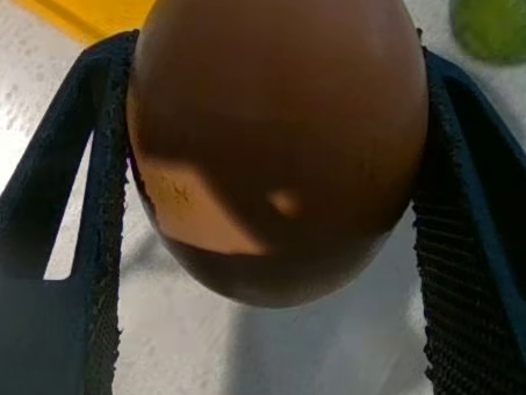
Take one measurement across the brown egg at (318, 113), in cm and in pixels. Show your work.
Actual span ≈ 4.0 cm
Edges: (128, 113), (426, 113)
Apparent span = 426 − 128 = 298 px
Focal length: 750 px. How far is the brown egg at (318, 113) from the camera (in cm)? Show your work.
Distance = focal length × actual span / apparent span = 750 × 4.0 / 298 = 10.1 cm
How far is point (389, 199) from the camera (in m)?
0.100
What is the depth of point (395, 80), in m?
0.097
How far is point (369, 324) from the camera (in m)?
0.411
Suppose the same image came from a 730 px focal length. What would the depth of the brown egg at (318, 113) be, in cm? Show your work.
Distance = focal length × actual span / apparent span = 730 × 4.0 / 298 = 9.8 cm
